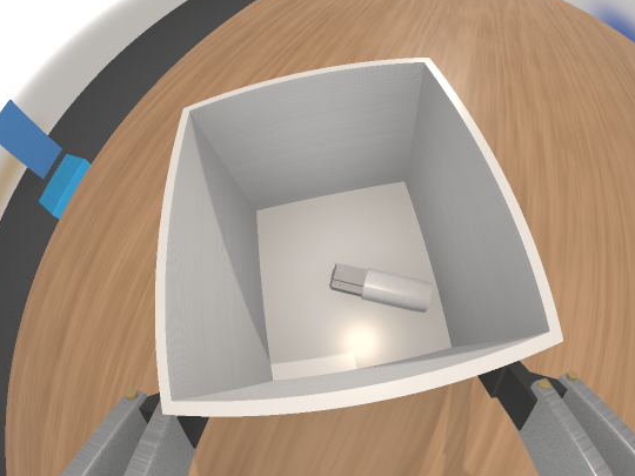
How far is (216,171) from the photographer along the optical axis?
11.1 centimetres

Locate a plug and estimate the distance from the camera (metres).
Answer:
(382, 287), 0.118 metres

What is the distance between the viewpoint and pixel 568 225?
129 millimetres

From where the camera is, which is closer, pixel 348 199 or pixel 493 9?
pixel 348 199

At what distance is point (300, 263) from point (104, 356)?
0.500ft

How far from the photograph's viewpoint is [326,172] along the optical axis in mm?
139

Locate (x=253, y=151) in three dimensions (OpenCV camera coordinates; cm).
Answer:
(-2.8, -3.8, 11.7)

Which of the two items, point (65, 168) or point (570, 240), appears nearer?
point (570, 240)

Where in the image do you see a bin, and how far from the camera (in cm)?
[319,206], 15.6 cm

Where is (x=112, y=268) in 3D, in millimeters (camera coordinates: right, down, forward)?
(-150, 20, 169)

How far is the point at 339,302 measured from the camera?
0.133 meters

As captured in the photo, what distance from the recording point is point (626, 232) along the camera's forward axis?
11.7 centimetres

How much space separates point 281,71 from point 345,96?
0.164 meters

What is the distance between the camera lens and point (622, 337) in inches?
3.66

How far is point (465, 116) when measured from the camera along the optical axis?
0.070 m

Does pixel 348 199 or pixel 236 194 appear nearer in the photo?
pixel 236 194

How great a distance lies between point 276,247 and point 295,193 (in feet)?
0.101

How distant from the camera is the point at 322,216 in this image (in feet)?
0.501

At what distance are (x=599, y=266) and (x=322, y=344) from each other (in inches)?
7.03
